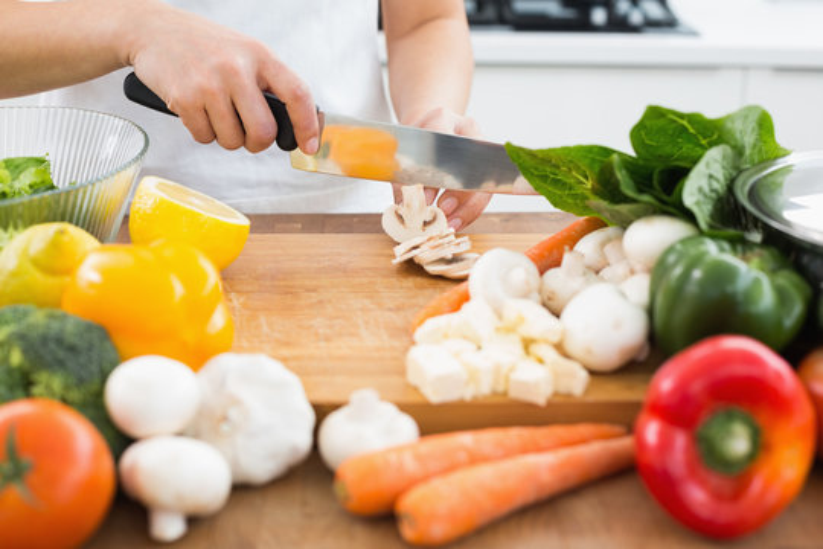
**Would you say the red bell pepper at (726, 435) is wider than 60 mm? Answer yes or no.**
yes

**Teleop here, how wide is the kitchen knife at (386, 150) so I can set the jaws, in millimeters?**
around 41 mm

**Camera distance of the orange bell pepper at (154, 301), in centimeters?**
around 75.6 cm

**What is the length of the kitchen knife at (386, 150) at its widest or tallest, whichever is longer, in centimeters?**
around 30.8 cm

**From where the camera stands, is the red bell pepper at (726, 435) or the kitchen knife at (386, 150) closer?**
the red bell pepper

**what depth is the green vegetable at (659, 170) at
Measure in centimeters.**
around 88.5 cm

